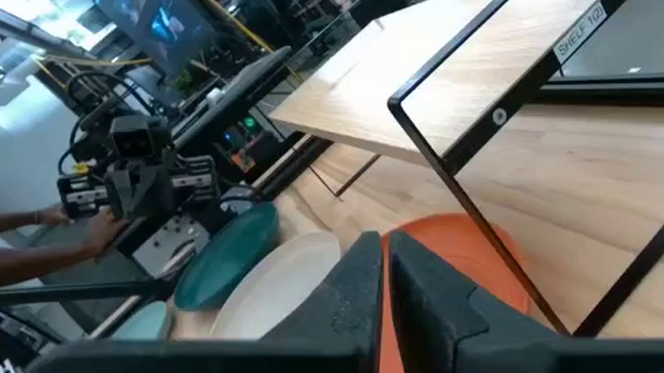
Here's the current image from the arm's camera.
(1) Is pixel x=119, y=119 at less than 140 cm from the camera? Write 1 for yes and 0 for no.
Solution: 1
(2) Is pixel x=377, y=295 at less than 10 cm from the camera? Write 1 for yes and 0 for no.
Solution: 1
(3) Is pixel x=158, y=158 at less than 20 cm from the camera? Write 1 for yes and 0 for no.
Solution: 0
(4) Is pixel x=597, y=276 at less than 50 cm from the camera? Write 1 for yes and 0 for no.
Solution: 1
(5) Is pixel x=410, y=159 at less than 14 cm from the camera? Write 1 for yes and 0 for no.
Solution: 0
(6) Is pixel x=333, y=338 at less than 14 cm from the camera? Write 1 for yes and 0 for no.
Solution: 1
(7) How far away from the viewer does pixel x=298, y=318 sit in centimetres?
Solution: 6.6
